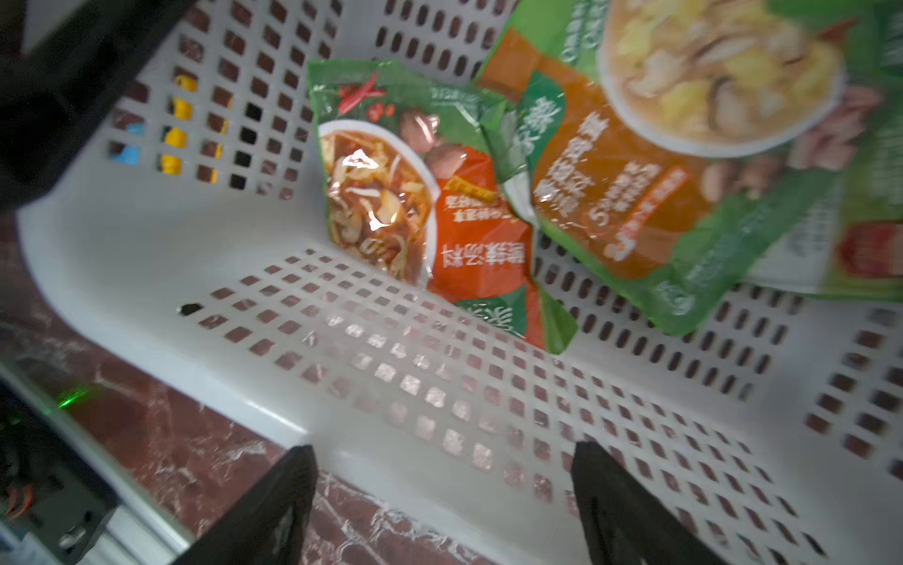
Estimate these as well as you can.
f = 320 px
Lining the jaws up with the packet at (421, 216) requires a translation of 0.01m to the left and 0.04m up.
Distance from the fingertips to the white basket at (748, 416): 0.17m.
From the viewpoint of this photo, the packet at (421, 216) is 0.16m away.
